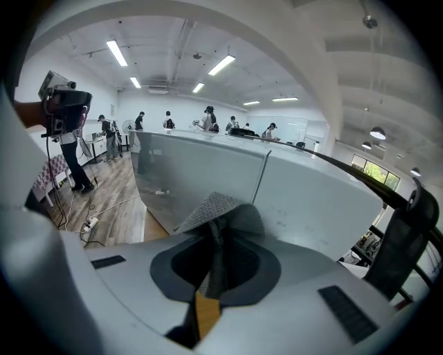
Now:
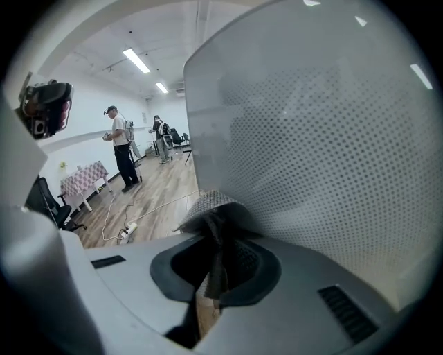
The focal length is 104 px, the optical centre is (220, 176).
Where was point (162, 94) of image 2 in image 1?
[134, 88]
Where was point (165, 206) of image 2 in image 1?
[125, 202]
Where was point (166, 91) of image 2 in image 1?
[139, 86]
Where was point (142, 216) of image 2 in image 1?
[102, 212]
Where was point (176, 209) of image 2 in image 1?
[134, 205]
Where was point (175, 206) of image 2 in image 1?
[134, 203]
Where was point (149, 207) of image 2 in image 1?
[109, 203]
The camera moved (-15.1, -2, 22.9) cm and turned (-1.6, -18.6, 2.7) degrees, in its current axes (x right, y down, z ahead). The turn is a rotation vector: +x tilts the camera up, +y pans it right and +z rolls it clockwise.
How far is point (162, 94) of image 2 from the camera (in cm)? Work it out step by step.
Same point in image 1: (134, 88)
Lens distortion: too large to triangulate
Depth by eye ≈ 433.7 cm
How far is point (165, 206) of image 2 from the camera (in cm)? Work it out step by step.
Same point in image 1: (125, 202)
Lens distortion: too large to triangulate
Depth by eye ≈ 142.6 cm
